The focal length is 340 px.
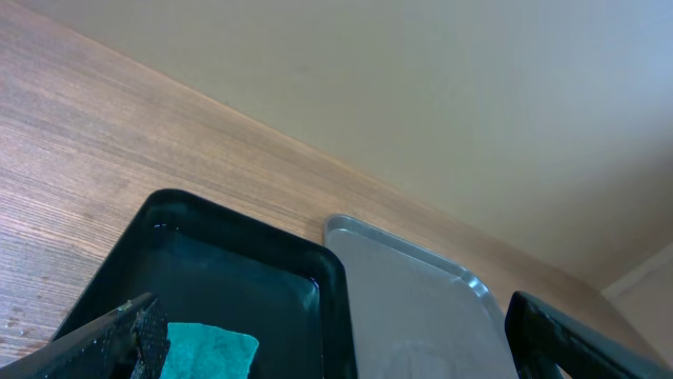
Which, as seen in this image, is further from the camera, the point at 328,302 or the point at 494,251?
the point at 494,251

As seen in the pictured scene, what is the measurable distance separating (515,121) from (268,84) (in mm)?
460

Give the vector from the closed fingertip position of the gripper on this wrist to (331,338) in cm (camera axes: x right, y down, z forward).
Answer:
(-0.4, 9.4, 19.9)

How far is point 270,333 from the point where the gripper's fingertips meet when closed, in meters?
0.213

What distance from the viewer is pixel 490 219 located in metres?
0.775

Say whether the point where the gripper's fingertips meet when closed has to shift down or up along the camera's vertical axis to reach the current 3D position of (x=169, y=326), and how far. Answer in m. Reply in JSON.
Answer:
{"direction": "down", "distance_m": 0.051}

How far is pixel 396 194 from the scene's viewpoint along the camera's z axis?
2.223 ft

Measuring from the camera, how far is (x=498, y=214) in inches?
30.26

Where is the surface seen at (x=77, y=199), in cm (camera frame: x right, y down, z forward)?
(-21.8, 0.8, 28.3)

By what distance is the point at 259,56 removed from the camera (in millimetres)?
539

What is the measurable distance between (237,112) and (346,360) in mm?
447

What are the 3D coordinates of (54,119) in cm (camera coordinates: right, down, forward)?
(-28.6, -7.1, 34.0)

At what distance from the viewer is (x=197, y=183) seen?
0.382 meters

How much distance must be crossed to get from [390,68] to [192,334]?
49.3cm

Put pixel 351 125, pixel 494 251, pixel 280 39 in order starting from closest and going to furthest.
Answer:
pixel 280 39 < pixel 351 125 < pixel 494 251

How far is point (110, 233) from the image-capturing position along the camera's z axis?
276 millimetres

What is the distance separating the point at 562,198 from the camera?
0.758m

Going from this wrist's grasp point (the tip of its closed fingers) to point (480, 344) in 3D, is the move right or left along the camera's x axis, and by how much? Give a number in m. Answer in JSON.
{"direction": "right", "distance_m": 0.181}

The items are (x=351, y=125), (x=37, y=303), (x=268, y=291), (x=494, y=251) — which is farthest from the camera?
(x=494, y=251)

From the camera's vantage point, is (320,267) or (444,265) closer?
(320,267)

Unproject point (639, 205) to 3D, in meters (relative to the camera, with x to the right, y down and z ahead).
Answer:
(0.706, 0.036, 0.789)

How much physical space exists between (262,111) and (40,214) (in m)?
0.379

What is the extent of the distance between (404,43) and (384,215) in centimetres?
28.0

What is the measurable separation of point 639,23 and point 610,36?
0.044 metres

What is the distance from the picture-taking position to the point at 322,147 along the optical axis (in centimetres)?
63.9

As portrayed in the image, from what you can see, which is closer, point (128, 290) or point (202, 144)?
point (128, 290)

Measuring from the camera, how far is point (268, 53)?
21.18 inches
